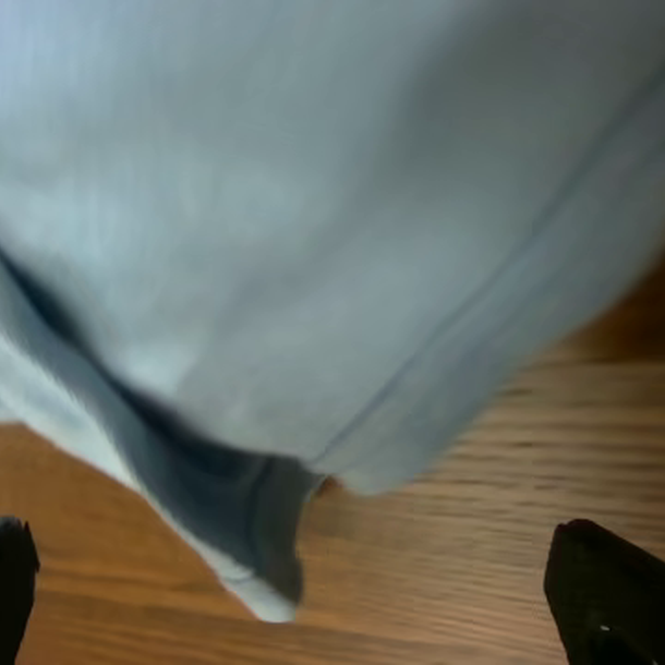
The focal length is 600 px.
axial distance tip to the fabric located at [231, 220] - 53 millimeters.
offset from gripper axis to the fabric located at [231, 220] - Left: 13 millimeters, then up: 39 millimeters.
